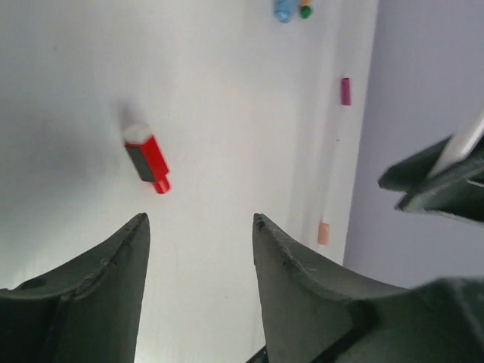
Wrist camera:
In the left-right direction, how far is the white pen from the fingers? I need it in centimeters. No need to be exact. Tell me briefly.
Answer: Looks like 13 cm right.
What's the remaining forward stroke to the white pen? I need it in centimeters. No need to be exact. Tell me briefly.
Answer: That'd be 3 cm.
